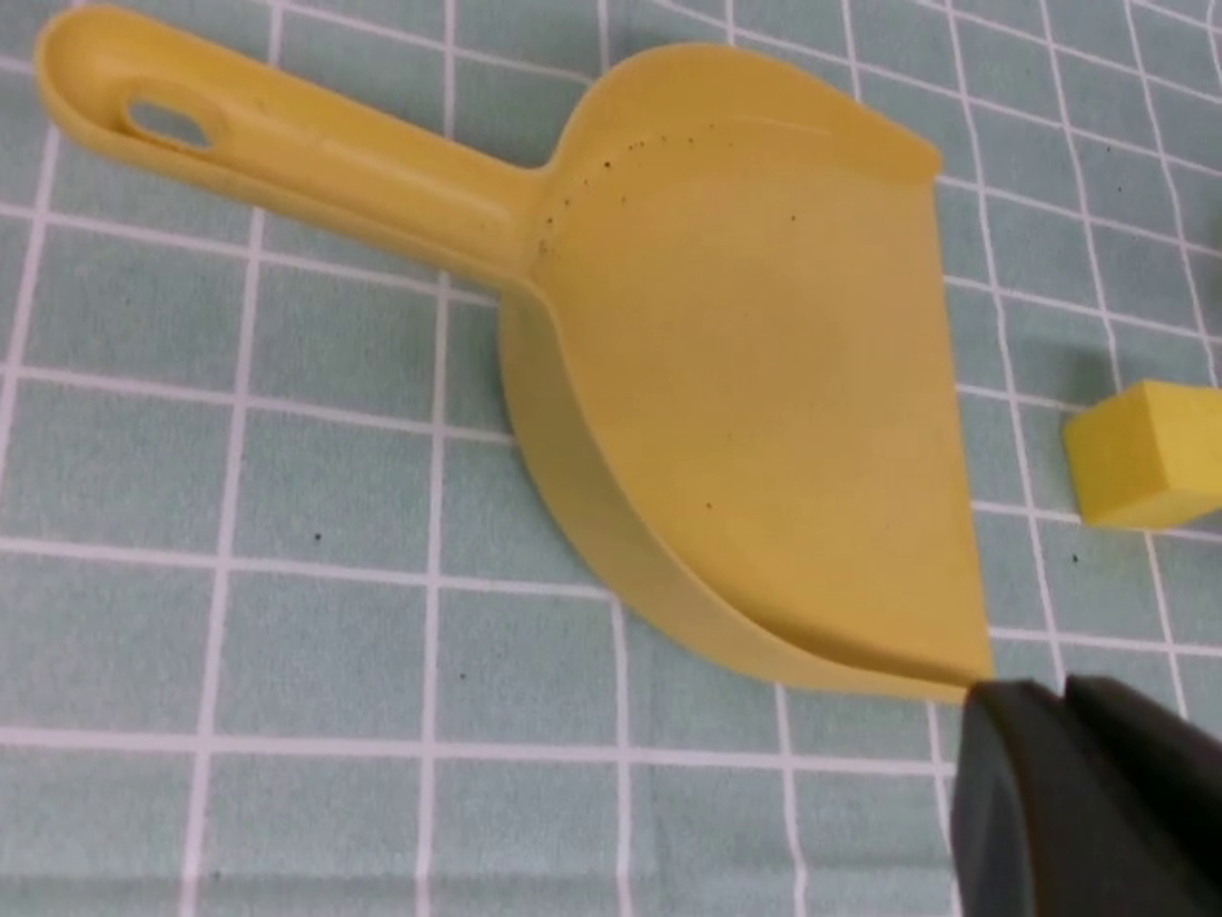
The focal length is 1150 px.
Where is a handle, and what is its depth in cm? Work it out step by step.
Position in the image: (159, 100)
Opposite edges: (36, 53), (524, 236)
Size in the image = √((524 − 36)² + (236 − 53)²) = 521 px
Real size ≈ 11.1 cm
Depth = focal length × real size ÷ size in the image = 1150 × 11.1 ÷ 521 = 24.5 cm
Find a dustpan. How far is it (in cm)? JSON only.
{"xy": [728, 371], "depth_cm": 35.5}
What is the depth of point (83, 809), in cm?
25.3
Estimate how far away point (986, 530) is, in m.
0.380
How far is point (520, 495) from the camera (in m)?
0.321
